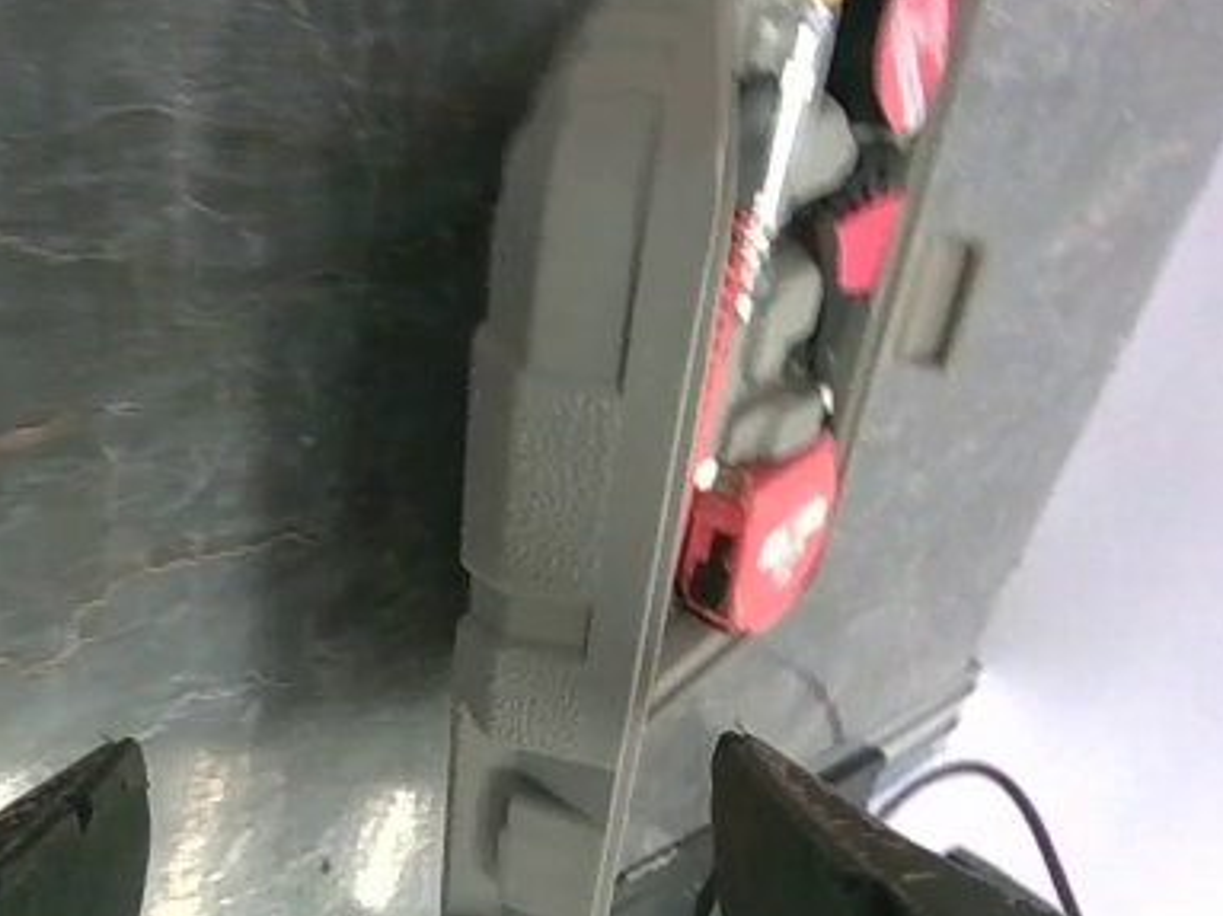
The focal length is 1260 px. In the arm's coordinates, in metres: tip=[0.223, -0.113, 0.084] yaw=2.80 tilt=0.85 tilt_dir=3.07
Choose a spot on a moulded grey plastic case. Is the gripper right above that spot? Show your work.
Moulded grey plastic case: at (611, 212)
Spot straight below the gripper: (50, 513)
Gap right in the image ≈ 0.041 m
Gap up in the image ≈ 0.054 m
Image right, in the arm's axes = (cos(yaw), sin(yaw)) = (cos(2.80), sin(2.80)) = (-0.942, 0.335)
Image up, in the arm's axes = (-sin(yaw), cos(yaw)) = (-0.335, -0.942)
Move = gap right * image right + gap up * image up = 0.041 * (-0.942, 0.335) + 0.054 * (-0.335, -0.942) = (-0.057, -0.037) m
Goal = tip + move = (0.223, -0.113) + (-0.057, -0.037) = (0.166, -0.150) m
Distance to move = sqrt((-0.057)^2 + (-0.037)^2) = 0.068 m
Lined up (within 0.02 m)? 0.068 >= 0.02, so no
